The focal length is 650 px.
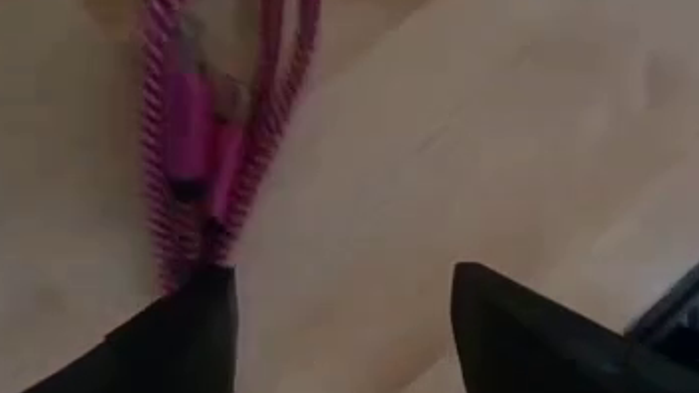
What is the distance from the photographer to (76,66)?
106 mm

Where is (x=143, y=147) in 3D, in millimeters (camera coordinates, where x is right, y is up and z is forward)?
(-39, 9, 117)

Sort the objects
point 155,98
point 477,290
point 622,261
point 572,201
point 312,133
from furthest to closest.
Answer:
point 622,261, point 572,201, point 312,133, point 155,98, point 477,290

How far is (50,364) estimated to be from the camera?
125 millimetres

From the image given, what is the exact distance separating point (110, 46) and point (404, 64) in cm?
6.4

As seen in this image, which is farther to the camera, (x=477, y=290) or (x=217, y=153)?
(x=217, y=153)

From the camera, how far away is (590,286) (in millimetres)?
220

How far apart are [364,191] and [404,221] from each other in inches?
0.64

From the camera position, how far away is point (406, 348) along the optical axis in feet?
0.594

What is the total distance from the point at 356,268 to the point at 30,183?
0.079 m

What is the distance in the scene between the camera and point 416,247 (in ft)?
0.549

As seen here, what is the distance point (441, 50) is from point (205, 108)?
2.30 inches

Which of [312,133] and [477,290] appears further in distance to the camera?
[312,133]

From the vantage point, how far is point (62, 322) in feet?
0.403

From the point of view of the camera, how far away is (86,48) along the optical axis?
0.346ft

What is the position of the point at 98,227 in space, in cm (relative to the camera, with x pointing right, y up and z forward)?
(-4.8, -0.6, 11.9)

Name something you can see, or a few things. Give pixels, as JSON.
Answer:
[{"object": "cable", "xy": [221, 80]}]

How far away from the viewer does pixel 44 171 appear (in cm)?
11.0
